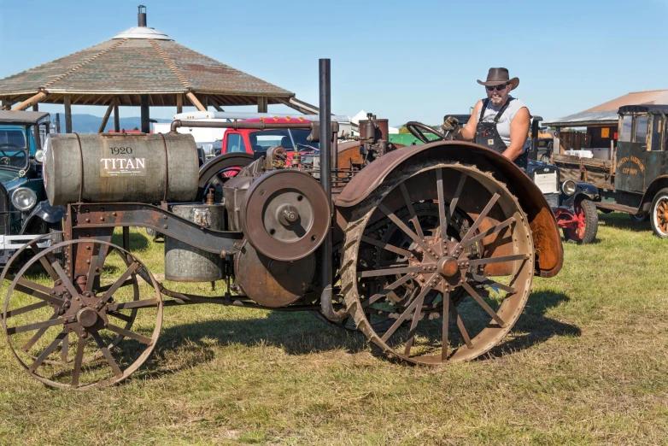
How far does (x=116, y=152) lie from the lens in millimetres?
4250

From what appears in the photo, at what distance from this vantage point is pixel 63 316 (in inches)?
165

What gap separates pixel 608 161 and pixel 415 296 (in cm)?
984

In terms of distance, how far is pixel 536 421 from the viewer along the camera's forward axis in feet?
12.5

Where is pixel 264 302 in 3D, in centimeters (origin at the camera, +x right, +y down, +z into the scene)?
(-43, 49, 437)

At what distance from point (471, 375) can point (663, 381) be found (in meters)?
1.20

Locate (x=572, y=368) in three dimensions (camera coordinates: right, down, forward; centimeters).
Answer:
(158, 96, 472)

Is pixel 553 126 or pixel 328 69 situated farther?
pixel 553 126

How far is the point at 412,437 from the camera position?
3596mm

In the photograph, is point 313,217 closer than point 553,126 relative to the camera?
Yes

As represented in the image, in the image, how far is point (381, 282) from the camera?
4816mm

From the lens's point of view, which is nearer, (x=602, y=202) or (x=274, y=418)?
(x=274, y=418)

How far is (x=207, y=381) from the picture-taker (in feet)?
14.6

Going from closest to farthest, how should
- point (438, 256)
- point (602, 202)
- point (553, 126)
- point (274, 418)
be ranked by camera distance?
point (274, 418), point (438, 256), point (602, 202), point (553, 126)

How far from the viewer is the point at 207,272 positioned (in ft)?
14.6

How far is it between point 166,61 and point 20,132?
419 inches

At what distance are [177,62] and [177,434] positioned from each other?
681 inches

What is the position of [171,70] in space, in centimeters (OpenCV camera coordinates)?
(-429, -402, 1884)

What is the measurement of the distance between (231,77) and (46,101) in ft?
16.6

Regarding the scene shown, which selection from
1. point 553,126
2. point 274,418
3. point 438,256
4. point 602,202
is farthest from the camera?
point 553,126

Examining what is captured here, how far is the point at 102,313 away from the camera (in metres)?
4.24

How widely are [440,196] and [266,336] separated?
1.95 metres

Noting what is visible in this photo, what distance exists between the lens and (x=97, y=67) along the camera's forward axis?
62.6ft
